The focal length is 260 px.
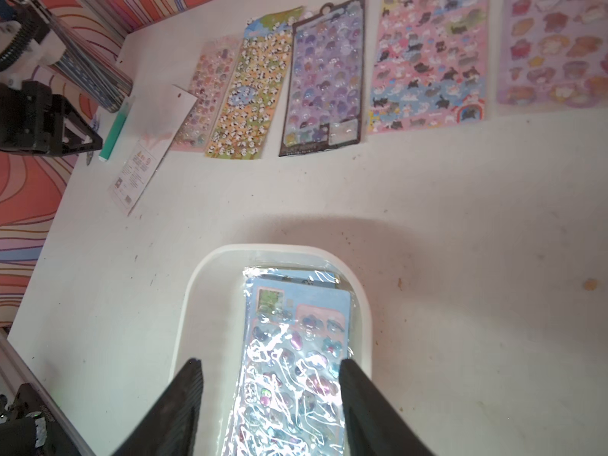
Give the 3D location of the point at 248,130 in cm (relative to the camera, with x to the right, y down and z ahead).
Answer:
(-7.9, -12.5, 34.5)

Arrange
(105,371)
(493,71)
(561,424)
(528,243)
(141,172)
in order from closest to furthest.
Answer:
(561,424) → (528,243) → (493,71) → (105,371) → (141,172)

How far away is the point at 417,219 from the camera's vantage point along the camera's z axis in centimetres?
24.5

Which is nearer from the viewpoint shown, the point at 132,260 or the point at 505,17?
the point at 505,17

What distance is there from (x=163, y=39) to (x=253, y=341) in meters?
0.600

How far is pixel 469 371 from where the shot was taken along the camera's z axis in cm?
20.5

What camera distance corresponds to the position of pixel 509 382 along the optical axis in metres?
0.197

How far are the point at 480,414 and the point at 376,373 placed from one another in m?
0.068

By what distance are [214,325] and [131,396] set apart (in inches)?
6.41

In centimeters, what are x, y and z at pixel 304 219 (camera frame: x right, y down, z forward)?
(-0.2, -0.9, 28.2)

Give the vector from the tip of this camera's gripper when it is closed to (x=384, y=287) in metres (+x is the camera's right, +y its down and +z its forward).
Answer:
(0.082, -0.001, 0.144)

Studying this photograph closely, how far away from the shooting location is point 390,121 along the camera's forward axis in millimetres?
280

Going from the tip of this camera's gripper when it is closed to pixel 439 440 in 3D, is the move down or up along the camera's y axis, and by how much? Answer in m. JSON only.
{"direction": "down", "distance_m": 0.091}

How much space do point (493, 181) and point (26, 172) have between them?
2.608ft

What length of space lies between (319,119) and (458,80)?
13.6cm

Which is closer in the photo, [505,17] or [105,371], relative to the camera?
[505,17]

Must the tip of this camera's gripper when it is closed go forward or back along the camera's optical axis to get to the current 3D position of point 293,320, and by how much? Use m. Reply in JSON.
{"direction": "forward", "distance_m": 0.144}

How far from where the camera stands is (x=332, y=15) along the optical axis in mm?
348

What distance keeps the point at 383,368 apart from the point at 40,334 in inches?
21.73

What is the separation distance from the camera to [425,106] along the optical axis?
0.890 ft

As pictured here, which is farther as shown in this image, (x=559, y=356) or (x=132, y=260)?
(x=132, y=260)

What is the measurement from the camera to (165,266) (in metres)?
0.331

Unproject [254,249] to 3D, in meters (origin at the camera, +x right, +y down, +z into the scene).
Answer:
(-0.045, 0.018, 0.222)

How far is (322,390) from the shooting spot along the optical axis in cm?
22.0

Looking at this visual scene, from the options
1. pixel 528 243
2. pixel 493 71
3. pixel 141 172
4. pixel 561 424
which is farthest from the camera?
pixel 141 172

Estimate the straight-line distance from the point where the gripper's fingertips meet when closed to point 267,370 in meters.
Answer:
0.162

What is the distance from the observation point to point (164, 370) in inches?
11.25
